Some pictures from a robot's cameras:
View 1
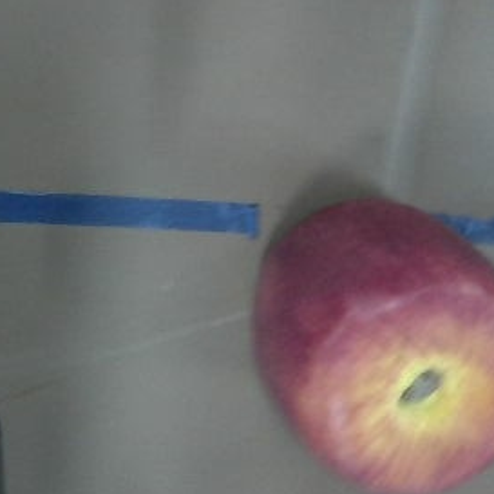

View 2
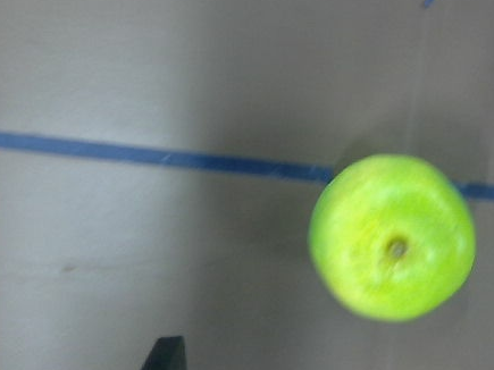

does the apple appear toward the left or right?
right
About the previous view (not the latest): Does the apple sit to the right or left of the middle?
right
